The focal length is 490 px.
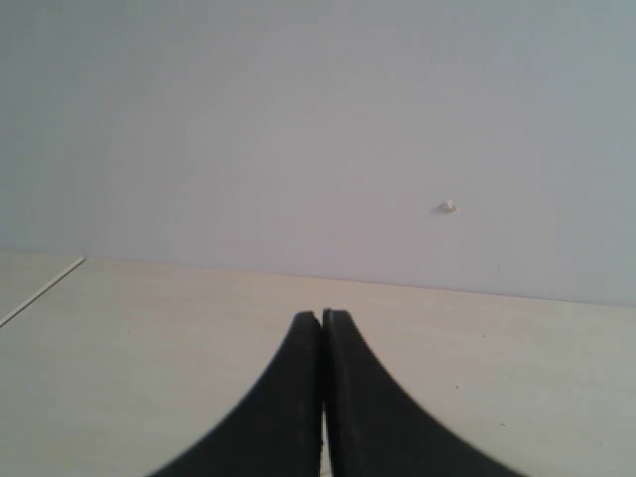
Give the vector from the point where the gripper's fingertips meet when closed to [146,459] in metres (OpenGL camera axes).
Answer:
(-0.134, -0.158, -0.267)

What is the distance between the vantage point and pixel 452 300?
68.1cm

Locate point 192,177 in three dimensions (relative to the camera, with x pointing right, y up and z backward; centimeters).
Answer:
(-16.6, 5.2, -65.5)

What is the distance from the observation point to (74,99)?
0.619 meters

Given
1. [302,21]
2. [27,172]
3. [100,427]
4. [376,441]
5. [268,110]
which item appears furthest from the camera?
[27,172]

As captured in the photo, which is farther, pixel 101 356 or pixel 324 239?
pixel 324 239

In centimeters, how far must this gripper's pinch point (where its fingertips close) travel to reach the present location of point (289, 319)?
49.3

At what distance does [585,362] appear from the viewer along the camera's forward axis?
56.2 cm

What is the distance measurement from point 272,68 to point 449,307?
0.387 meters

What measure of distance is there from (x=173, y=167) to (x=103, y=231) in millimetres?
150

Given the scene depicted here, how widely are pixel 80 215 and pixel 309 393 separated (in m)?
0.694

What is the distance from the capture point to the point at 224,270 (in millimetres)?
720

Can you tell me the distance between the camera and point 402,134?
611 mm

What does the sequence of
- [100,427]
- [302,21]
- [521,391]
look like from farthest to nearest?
[302,21] → [521,391] → [100,427]

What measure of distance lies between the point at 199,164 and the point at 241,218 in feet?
0.304

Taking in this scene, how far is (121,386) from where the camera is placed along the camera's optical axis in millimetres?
466

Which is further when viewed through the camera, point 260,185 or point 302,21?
point 260,185

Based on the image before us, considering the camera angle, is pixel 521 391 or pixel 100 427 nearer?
pixel 100 427

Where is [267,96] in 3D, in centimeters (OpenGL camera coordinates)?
(-5.9, 14.7, -60.2)

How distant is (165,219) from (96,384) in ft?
0.878

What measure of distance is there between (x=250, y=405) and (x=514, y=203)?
2.059 ft

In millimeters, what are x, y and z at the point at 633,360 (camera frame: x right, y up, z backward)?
(367, -166, -571)

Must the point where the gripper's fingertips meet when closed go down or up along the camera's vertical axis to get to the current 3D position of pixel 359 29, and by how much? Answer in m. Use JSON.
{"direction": "up", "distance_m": 0.246}

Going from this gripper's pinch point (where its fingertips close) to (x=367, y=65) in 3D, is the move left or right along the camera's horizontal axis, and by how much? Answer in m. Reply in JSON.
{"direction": "right", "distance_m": 0.058}

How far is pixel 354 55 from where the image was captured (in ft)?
1.884

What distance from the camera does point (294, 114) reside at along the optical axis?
1.999 feet

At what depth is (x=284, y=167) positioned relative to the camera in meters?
0.640
